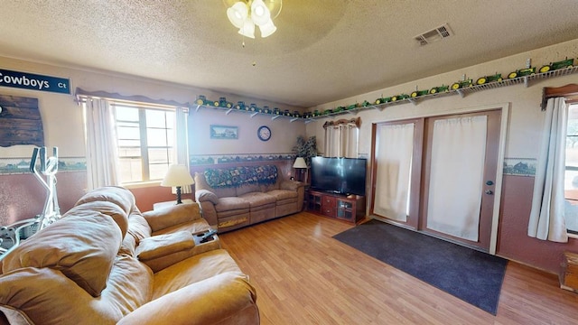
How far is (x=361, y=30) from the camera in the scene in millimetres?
1762

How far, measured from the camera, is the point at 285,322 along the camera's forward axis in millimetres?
1520

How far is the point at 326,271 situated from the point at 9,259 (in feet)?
7.23

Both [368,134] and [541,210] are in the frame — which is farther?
[368,134]

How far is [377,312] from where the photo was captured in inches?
63.4

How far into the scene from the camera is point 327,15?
4.83 ft

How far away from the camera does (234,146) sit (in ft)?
13.1

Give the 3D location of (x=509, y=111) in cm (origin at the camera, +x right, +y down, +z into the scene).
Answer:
(266, -61, 233)

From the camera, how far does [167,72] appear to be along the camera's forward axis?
2719 mm

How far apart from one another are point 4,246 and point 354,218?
4.43 m

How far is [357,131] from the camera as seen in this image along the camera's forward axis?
3922mm

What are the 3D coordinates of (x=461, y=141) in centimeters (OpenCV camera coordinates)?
(243, -30, 273)

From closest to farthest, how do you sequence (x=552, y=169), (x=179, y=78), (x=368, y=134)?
(x=552, y=169), (x=179, y=78), (x=368, y=134)

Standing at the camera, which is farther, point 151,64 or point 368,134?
point 368,134

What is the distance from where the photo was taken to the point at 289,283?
195 centimetres

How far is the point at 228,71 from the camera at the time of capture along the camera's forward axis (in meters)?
2.69

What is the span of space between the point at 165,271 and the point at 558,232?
3778 millimetres

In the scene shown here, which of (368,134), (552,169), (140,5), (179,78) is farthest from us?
(368,134)

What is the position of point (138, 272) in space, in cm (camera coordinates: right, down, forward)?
(-98, 72, 126)

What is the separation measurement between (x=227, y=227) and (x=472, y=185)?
11.8ft

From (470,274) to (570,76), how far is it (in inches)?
90.1

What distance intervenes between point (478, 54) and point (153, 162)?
472 cm

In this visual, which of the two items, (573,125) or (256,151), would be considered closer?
(573,125)
